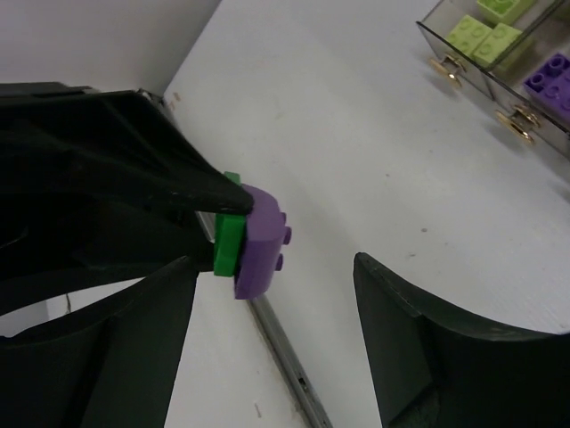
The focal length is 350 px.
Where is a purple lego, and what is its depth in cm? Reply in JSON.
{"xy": [268, 232], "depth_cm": 15.9}
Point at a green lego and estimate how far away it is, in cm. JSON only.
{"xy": [497, 17], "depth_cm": 30.2}
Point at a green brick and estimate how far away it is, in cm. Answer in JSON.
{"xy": [469, 33], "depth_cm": 31.8}
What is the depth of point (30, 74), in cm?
61.9
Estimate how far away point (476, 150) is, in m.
0.322
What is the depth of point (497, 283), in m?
0.298
